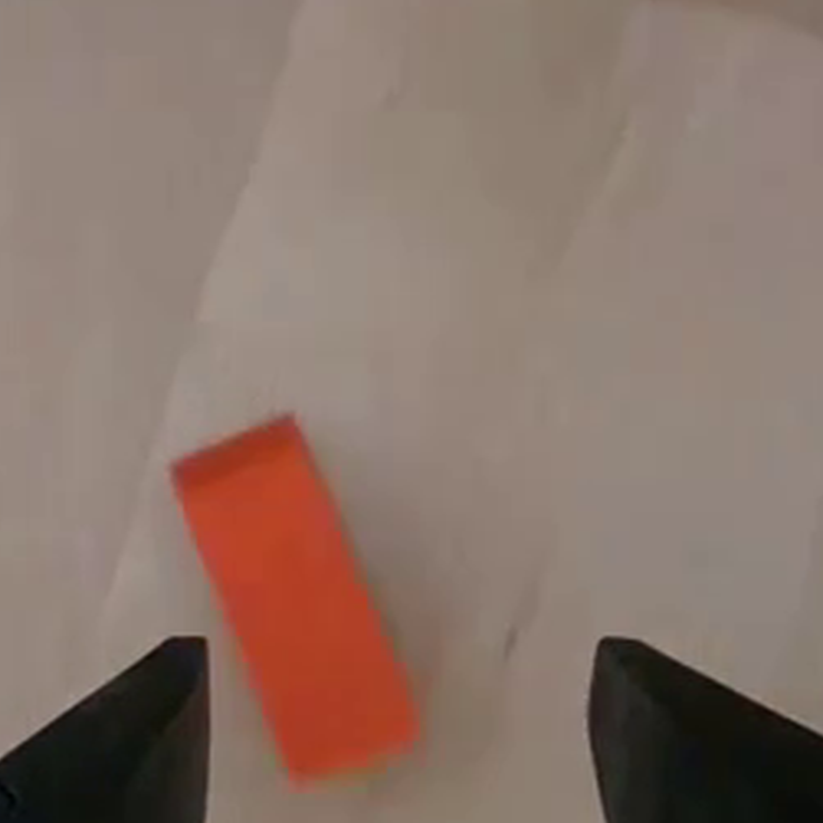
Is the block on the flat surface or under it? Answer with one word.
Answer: On
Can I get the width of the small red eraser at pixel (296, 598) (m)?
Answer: Around 0.021 metres
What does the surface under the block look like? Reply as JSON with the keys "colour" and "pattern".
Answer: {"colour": "pale greyish beige", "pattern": "faint streaks, like wood grain"}
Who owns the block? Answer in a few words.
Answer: Can't tell from the photo.
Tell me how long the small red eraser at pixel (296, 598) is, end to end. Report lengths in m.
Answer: Around 0.051 metres
